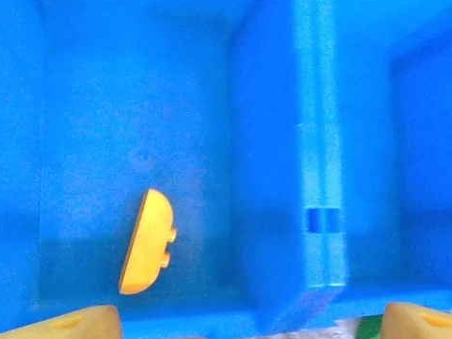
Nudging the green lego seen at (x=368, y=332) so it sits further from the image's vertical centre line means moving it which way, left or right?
right
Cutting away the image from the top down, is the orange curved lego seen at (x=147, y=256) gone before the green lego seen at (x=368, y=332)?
yes
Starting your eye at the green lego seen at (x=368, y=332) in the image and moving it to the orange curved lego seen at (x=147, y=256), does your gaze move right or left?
left
